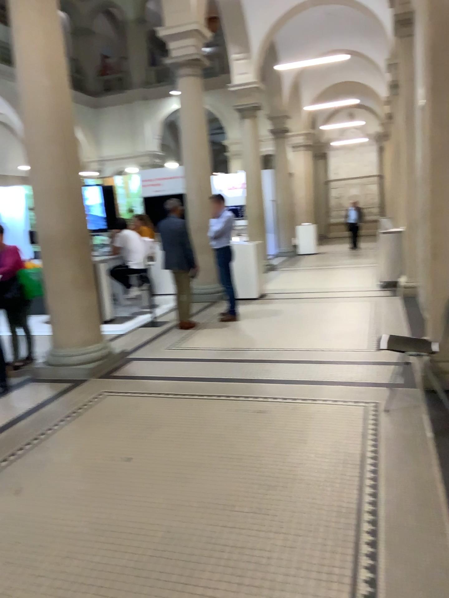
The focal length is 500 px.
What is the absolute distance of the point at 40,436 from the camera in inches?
142

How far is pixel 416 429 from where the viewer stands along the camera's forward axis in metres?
3.25

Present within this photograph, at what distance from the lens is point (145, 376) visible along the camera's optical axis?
484cm

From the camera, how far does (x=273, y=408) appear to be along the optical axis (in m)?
3.84

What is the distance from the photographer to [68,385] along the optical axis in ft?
15.4

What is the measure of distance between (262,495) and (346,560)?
24.4 inches

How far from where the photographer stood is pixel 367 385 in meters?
4.16

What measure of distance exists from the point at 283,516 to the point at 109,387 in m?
2.51

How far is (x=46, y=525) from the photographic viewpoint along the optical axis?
2551 millimetres

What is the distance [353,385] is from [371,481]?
1.55m

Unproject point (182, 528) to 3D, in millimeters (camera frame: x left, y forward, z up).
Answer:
(211, 2430, -1133)

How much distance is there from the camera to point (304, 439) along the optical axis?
3.27 meters

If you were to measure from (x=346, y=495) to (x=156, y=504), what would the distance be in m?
1.00

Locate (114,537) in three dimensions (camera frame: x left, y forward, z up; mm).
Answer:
(539, 2410, -1169)

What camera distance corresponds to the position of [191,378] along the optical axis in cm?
471

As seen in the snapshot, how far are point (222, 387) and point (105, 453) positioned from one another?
4.52ft

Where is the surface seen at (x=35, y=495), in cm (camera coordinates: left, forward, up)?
(109, 285, -114)
